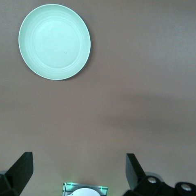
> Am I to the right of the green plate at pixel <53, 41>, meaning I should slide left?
Yes.
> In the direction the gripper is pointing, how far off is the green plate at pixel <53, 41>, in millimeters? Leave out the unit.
369
